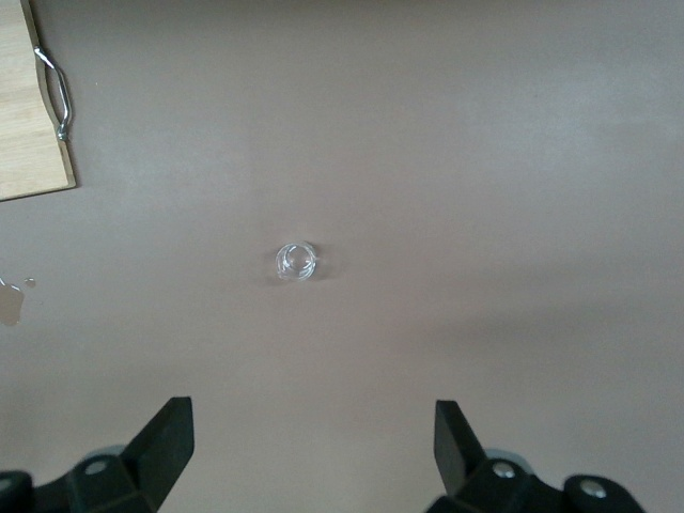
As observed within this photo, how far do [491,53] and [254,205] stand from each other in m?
0.37

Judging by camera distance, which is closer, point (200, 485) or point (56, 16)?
point (56, 16)

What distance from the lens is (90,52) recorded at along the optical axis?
530mm

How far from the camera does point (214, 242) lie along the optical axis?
0.56 meters

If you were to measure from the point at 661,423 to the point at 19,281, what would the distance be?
3.102 ft

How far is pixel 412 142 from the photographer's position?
54.8cm

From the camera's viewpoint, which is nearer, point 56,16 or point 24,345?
point 56,16

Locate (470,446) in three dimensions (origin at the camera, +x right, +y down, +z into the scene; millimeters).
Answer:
(35, 53, 115)

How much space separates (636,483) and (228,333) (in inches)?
25.54

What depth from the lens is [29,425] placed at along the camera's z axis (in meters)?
0.60

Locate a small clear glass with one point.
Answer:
(297, 262)

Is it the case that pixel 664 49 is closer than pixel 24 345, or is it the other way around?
pixel 664 49

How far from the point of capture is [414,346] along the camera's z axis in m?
0.59

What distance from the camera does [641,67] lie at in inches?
21.13

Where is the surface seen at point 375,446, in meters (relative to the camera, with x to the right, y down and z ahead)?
(0.045, 0.278, 0.609)

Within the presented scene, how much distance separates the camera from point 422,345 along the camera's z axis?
0.59 meters

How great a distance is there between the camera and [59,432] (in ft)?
1.98

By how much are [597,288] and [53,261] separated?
29.91 inches
